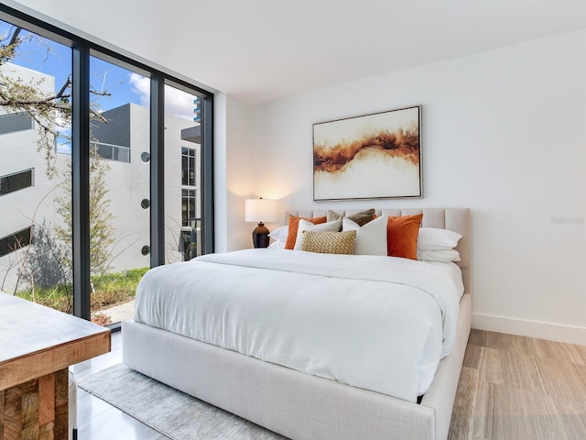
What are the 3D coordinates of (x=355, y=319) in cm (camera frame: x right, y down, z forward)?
(25, 40, 130)

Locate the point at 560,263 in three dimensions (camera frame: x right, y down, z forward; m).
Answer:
(2.18, 0.35, 2.60)

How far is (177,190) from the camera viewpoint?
3510 mm

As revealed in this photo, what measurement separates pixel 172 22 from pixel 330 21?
1192mm

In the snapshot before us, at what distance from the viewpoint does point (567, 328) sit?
8.42 ft

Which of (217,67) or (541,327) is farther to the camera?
(217,67)

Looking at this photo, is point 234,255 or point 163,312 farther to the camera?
point 234,255

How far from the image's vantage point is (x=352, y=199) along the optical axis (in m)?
3.50

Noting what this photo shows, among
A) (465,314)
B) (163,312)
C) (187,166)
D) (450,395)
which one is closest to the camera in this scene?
(450,395)

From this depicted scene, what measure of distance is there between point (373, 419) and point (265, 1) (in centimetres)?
250

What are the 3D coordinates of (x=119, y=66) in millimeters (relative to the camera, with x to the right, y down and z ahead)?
(-1640, -1449, 3020)

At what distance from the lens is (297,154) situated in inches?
155

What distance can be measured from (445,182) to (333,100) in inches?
60.9

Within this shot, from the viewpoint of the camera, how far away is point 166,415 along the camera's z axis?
1614 millimetres

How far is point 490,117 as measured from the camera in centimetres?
285

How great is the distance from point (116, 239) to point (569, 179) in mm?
3912

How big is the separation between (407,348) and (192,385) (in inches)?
46.4

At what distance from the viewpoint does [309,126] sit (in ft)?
12.6

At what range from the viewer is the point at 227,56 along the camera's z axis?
295cm

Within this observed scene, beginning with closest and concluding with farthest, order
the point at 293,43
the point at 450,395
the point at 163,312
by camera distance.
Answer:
the point at 450,395 < the point at 163,312 < the point at 293,43

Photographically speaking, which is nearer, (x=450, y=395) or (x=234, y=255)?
(x=450, y=395)

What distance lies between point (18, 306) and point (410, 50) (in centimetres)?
320

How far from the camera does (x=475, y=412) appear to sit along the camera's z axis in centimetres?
164
